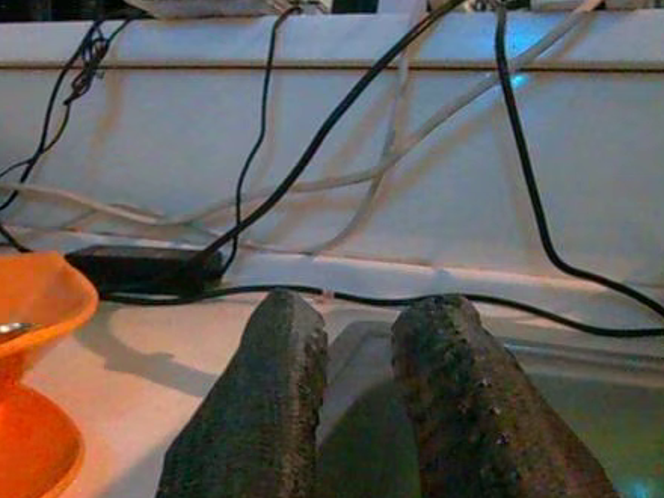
Operator: So how far away from us is the surface at [400, 260] in this picture, in m? A rough figure will do.
Robot: 0.52
Operator: Please compare the surface at [319, 385] and the surface at [177, 323] and say which is nearer to the camera.
Robot: surface at [319, 385]
Operator: Between the surface at [5, 441] and the surface at [310, 126], what's closest to the camera?
Robot: surface at [5, 441]
Operator: The surface at [424, 261] and the surface at [177, 323]: distance, in m? A rough figure will do.
Robot: 0.21
Operator: What depth does the camera see the surface at [141, 216] at, in m? A rough figure will do.
Robot: 0.57
Operator: Looking at this photo, what's the depth of the surface at [424, 261], in m? A rough figure will do.
Robot: 0.52
Operator: How distant is the surface at [5, 441] from the surface at [400, 260], in m? A rough figure will do.
Robot: 0.34
